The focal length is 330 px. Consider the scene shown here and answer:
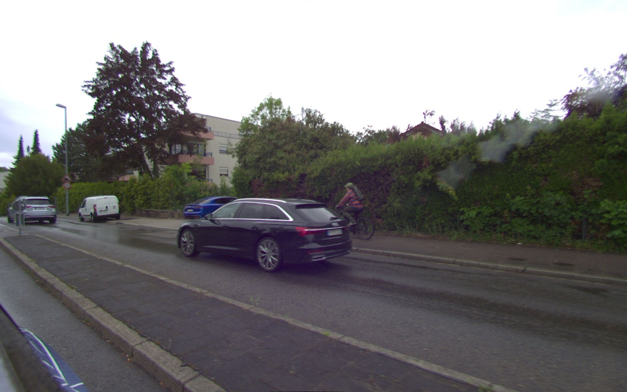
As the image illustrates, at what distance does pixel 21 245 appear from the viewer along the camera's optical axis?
9.98 meters

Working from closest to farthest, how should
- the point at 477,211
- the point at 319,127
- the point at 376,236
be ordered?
the point at 376,236 < the point at 477,211 < the point at 319,127

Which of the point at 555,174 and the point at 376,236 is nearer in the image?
the point at 376,236

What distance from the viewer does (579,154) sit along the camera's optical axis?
25.6ft

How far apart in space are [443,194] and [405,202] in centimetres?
127

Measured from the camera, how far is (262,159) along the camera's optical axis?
15516 millimetres

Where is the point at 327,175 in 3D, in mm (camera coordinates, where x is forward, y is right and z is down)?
(12568, 705, -713)

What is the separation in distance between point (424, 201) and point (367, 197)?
73.7 inches

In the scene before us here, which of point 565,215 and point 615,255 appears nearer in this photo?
point 615,255

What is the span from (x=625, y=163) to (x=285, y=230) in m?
7.72

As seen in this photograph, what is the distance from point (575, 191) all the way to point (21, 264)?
1324 cm

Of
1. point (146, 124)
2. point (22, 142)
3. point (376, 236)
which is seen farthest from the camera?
point (22, 142)

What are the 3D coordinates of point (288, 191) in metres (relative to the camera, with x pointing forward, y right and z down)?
(14.16, -0.87, -0.15)

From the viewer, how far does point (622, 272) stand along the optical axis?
7.40m

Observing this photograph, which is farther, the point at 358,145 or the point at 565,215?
the point at 358,145

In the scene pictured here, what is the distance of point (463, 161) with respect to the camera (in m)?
9.46

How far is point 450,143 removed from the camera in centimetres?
991

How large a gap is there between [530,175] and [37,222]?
25981 millimetres

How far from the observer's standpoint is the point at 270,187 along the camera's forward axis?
14.8m

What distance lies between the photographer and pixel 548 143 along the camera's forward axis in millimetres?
8137

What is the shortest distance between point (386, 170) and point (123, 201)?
22532mm

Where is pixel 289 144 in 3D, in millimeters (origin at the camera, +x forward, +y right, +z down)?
(15074, -865, -2266)

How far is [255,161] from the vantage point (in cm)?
1613
